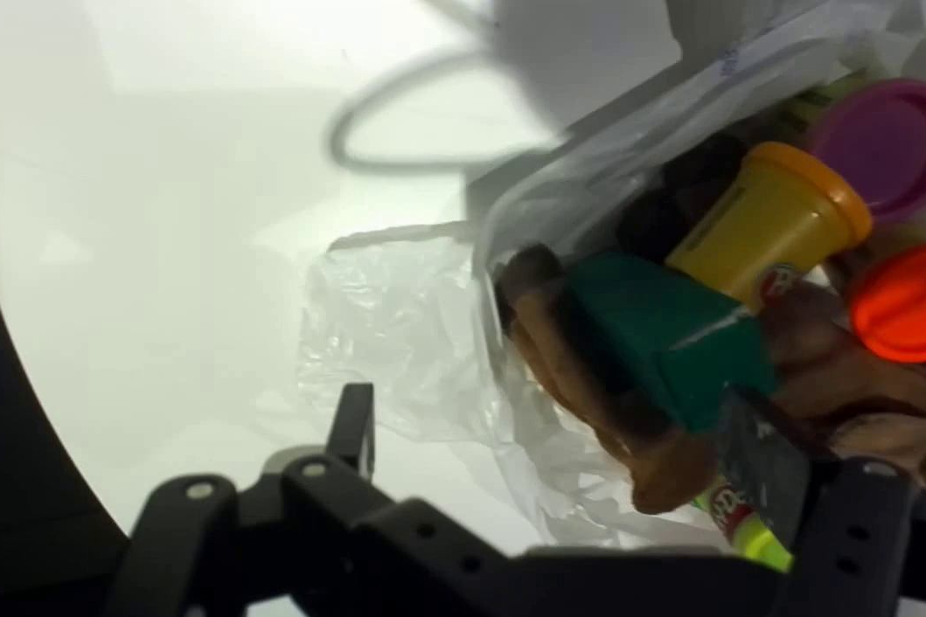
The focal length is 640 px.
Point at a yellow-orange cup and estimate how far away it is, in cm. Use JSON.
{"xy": [774, 219], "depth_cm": 22.9}
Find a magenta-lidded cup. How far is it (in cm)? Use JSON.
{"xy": [883, 149], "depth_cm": 22.6}
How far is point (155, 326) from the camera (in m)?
0.36
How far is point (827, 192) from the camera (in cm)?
21.9
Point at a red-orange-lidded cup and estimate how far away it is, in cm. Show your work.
Location: (918, 301)
Edge pixels: (915, 246), (915, 363)
Size in pixels = 363 − 246 = 117 px
Physical size ≈ 4.7 cm
Distance from the camera = focal length × physical size ÷ size in pixels = 640 × 4.7 ÷ 117 = 25.7 cm
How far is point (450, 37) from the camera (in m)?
0.27
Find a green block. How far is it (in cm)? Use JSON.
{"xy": [651, 332], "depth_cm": 22.6}
